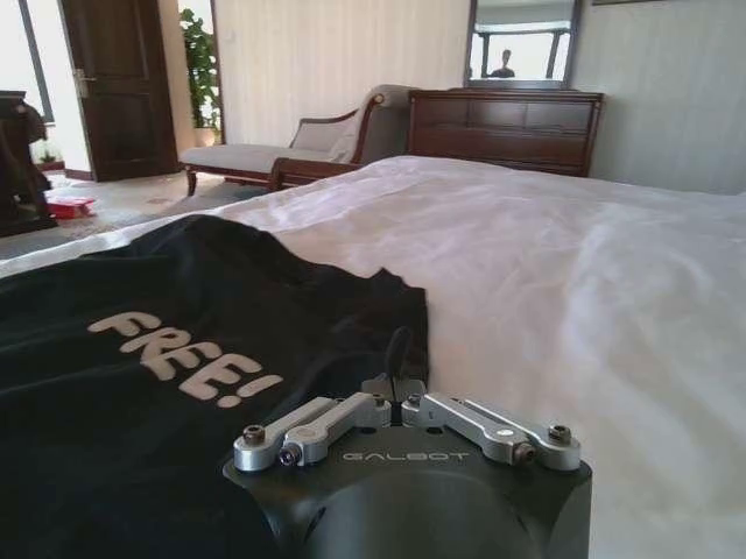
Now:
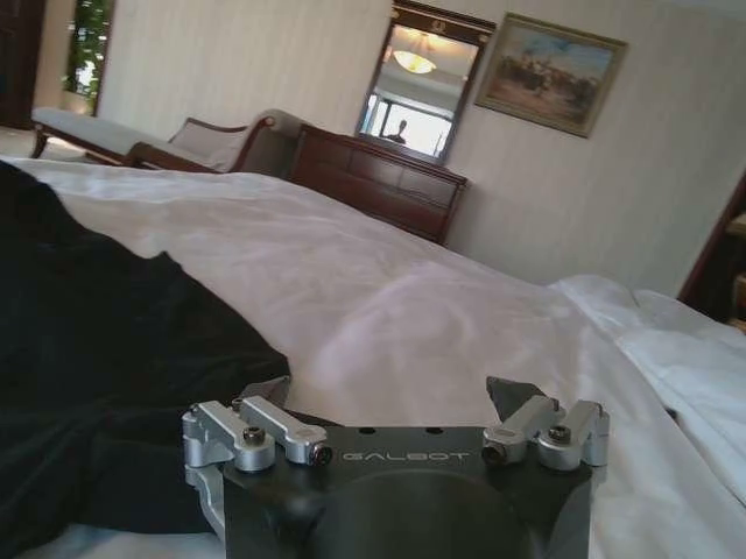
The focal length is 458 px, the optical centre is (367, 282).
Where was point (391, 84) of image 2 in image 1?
[488, 14]
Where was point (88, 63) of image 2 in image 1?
[206, 98]
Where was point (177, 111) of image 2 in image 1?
[290, 115]
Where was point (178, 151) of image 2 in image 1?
[302, 154]
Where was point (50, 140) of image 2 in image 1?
[197, 175]
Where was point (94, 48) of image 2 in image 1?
[208, 82]
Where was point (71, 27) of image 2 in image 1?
[187, 72]
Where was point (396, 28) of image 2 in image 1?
out of view
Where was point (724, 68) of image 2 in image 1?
out of view
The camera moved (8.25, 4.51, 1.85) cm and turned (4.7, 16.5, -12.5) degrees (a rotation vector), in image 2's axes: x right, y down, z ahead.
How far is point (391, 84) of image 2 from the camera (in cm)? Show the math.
Match in image 1: (488, 14)
Lens distortion: small
Without the rotation = (488, 14) rotated by (-4.7, -16.5, 12.5) degrees = (398, 89)
Parallax in x = 398 - 391 = 7 px, too small to triangulate
Depth ≈ 326.1 cm
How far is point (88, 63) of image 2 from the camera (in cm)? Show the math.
Match in image 1: (206, 98)
Lens distortion: small
Without the rotation = (206, 98) rotated by (-4.7, -16.5, 12.5) degrees = (95, 69)
Parallax in x = 95 - 88 = 7 px, too small to triangulate
Depth ≈ 452.2 cm
